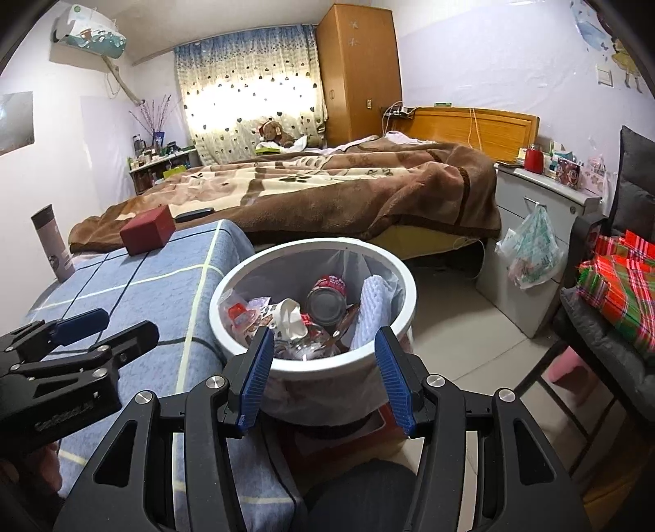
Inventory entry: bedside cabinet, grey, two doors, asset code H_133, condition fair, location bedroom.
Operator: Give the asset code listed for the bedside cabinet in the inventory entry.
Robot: H_133
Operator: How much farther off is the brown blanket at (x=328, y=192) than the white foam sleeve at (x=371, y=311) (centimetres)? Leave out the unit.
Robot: 46.8
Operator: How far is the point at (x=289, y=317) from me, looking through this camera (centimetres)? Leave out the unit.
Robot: 26.6
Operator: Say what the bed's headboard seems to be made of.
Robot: Wood
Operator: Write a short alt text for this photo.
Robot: Robot grippers facing a bin in a bedroom
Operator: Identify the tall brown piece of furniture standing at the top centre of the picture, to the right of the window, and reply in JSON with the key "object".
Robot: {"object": "wardrobe"}
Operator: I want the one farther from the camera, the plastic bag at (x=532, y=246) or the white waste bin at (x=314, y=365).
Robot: plastic bag
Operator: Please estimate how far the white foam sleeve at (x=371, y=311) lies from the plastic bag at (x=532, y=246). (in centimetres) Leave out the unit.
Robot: 70.4
